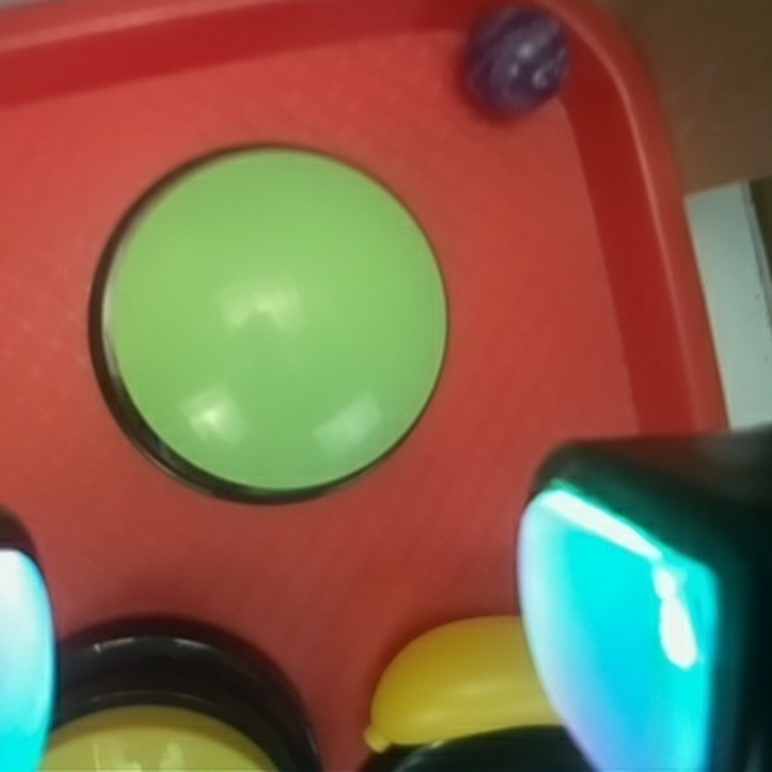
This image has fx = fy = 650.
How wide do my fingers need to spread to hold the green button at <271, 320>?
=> 71 mm
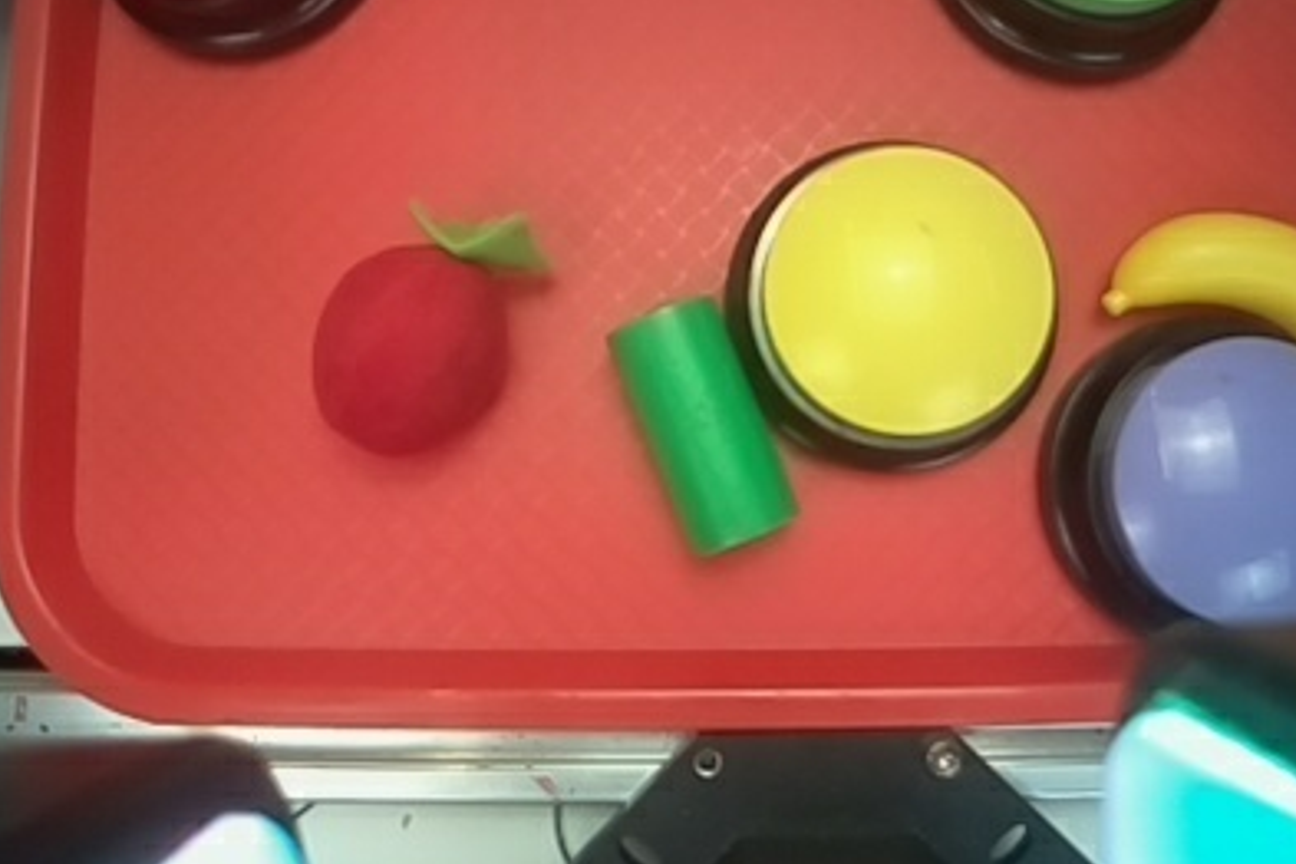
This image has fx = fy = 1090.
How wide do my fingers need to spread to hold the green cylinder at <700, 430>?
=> 29 mm
